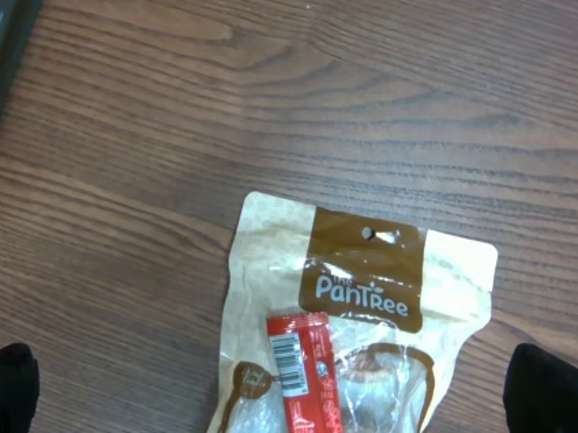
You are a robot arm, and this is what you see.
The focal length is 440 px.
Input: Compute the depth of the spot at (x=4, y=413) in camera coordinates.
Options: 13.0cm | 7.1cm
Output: 7.1cm
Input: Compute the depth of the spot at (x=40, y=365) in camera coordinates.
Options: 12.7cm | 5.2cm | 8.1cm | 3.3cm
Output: 8.1cm
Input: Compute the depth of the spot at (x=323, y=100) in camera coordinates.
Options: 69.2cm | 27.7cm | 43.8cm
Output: 27.7cm
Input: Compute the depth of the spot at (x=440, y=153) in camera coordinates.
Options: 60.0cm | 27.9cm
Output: 27.9cm
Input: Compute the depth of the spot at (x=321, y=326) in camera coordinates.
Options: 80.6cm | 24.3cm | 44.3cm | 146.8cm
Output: 24.3cm
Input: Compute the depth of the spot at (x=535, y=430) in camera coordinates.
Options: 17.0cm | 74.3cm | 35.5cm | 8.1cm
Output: 8.1cm
